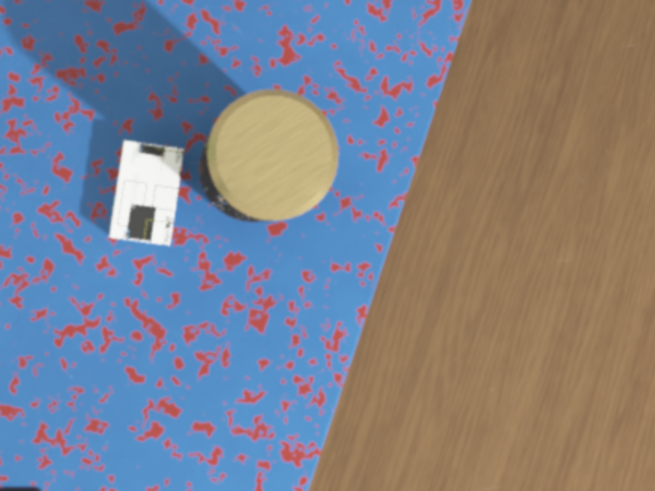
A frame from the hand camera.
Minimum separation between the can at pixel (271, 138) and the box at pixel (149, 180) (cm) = 1.1
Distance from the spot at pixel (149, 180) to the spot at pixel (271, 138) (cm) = 11.9
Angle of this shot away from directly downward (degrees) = 10
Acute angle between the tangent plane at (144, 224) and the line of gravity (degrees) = 90
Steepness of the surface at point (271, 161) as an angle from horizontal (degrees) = 0
